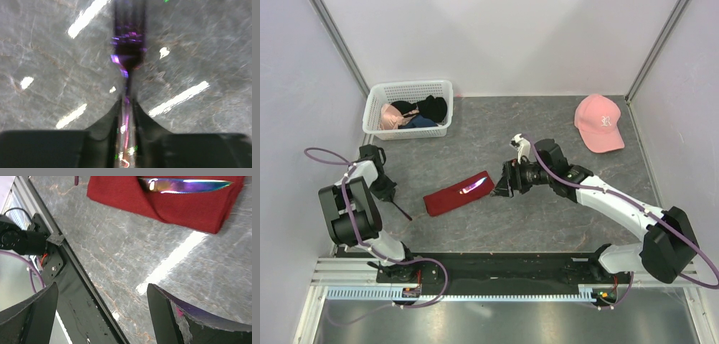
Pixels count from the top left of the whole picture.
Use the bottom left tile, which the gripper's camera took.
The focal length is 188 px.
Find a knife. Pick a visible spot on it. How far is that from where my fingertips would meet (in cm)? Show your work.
Where the fingertips would meet: at (102, 288), depth: about 14.9 cm
Knife: at (187, 183), depth: about 25.6 cm
Forward = object depth - fingertip depth = 25.6 - 14.9 = 10.7 cm
Right of the fingertips: about 11.6 cm
Down from the fingertips: about -12.9 cm
Distance = sqrt(forward^2 + right^2 + down^2) = sqrt(10.7^2 + 11.6^2 + (-12.9)^2) = 20.4 cm
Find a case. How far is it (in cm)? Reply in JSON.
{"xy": [119, 188], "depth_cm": 31.8}
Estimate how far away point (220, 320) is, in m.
0.077
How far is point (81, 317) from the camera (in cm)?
40.8
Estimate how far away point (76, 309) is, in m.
0.420
